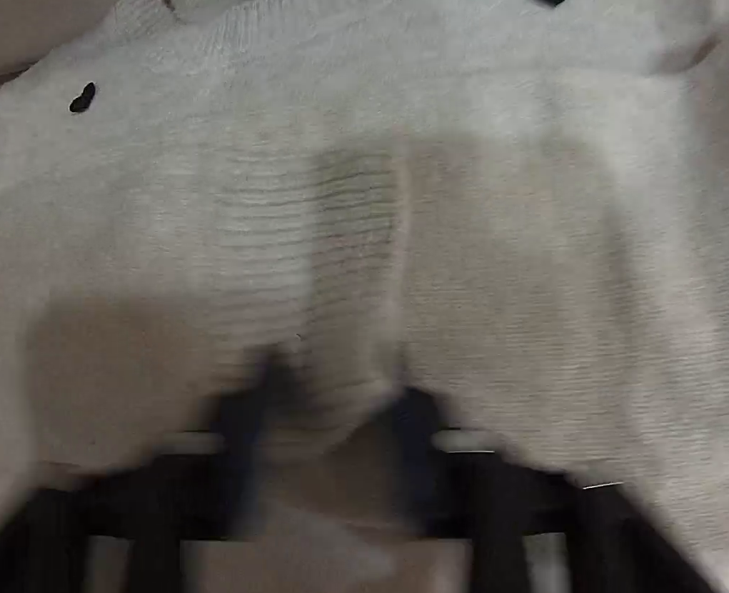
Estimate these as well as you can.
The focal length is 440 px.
<question>Give the pixel coordinates of the sweater.</question>
<answer>(x=395, y=169)</answer>
<question>Estimate the camera's range to point (x=244, y=183).</question>
<answer>5.2 inches.</answer>
